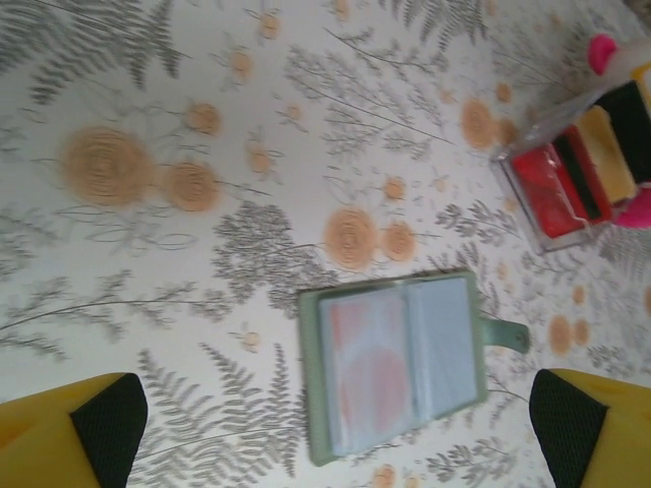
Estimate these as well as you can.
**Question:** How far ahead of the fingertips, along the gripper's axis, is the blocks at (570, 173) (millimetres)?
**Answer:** 263

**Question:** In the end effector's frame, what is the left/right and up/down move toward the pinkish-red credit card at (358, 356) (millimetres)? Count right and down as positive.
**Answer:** 16, 99

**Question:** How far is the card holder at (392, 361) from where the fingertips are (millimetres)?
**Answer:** 177

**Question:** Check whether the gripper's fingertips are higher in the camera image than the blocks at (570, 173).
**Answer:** Nope

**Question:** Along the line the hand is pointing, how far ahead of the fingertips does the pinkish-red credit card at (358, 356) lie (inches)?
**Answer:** 4.8

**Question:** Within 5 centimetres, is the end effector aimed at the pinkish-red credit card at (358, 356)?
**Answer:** Nope

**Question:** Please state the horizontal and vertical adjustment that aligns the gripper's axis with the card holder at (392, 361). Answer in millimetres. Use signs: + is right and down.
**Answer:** 39, 111

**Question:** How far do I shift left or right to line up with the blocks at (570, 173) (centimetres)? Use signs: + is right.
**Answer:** 20.5

